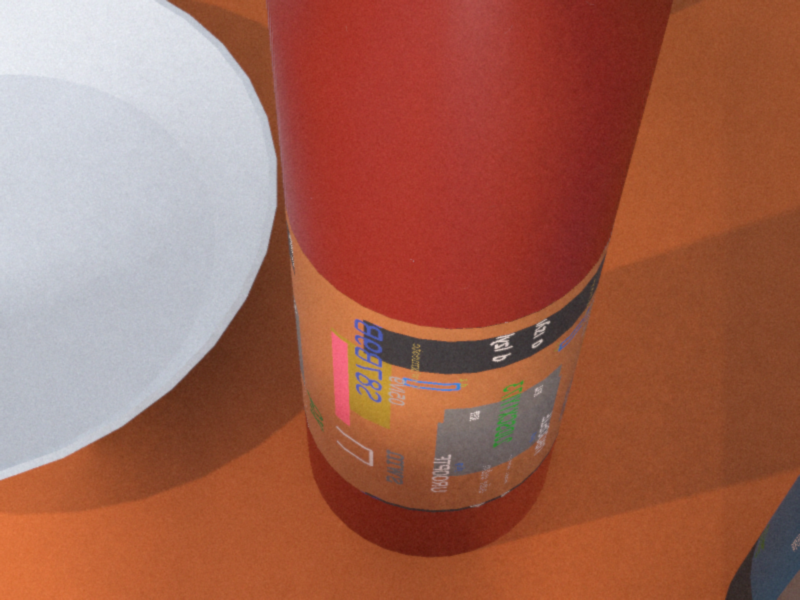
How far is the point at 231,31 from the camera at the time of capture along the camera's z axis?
58.7 cm

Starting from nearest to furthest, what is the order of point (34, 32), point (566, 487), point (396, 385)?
point (396, 385) < point (566, 487) < point (34, 32)

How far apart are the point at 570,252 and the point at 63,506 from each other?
0.772 ft

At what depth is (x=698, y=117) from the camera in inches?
22.25

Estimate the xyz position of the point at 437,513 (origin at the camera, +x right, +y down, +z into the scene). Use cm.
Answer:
(1.2, 6.9, 42.5)

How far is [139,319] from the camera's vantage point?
0.502 metres

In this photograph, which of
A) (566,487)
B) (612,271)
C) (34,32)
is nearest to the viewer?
(566,487)

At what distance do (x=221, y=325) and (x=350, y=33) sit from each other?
0.210m

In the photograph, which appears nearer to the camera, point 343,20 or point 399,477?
point 343,20

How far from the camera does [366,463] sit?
0.407m

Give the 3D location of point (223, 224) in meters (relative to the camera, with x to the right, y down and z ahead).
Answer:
(-0.069, -0.030, 0.518)

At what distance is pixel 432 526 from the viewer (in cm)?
43.5

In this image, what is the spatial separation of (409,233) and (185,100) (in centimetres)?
26.9

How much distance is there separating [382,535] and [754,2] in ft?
1.025

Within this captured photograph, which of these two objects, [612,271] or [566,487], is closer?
[566,487]

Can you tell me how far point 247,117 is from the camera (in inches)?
20.06

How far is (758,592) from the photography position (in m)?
0.405

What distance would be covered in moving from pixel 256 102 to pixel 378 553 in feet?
0.581

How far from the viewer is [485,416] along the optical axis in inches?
14.59

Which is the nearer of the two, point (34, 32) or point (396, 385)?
point (396, 385)

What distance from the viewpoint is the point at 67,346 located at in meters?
0.496

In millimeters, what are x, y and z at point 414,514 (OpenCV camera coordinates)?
(5, 69, 428)

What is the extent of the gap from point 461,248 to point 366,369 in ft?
0.231
